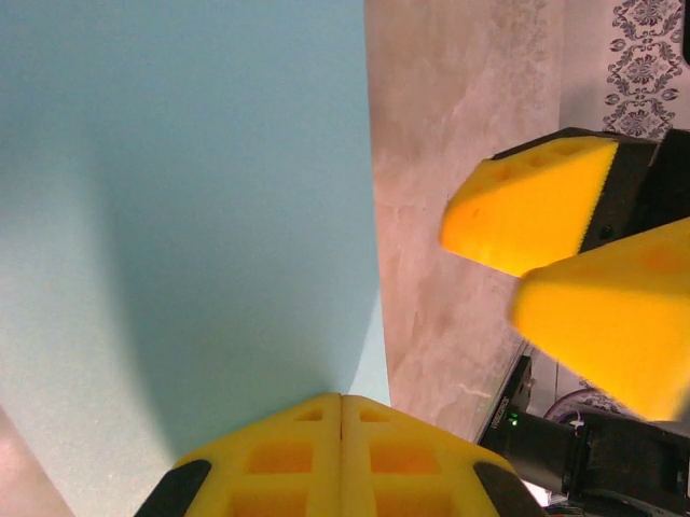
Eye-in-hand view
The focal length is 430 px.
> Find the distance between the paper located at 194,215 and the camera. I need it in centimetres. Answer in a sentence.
The paper located at 194,215 sits 10.3 centimetres from the camera.
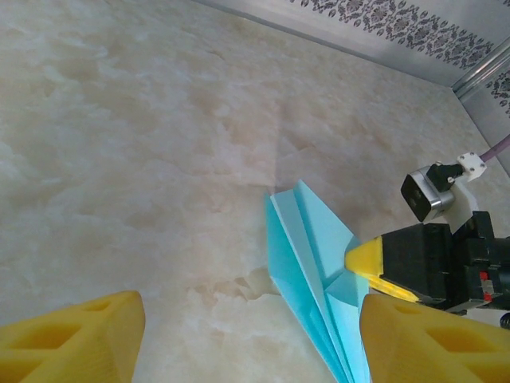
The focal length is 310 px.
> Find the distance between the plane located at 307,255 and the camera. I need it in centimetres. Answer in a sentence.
The plane located at 307,255 sits 28.3 centimetres from the camera.
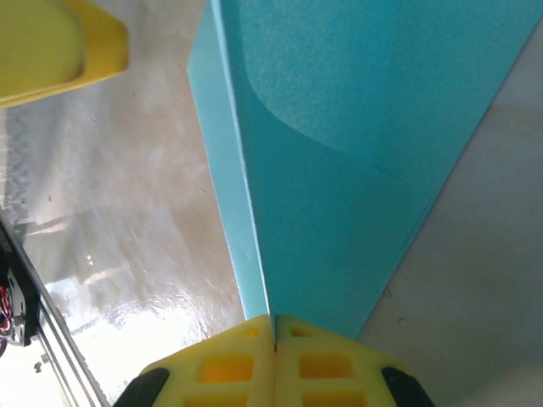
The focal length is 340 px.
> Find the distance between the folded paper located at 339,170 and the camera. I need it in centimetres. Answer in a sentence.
The folded paper located at 339,170 sits 9.2 centimetres from the camera.
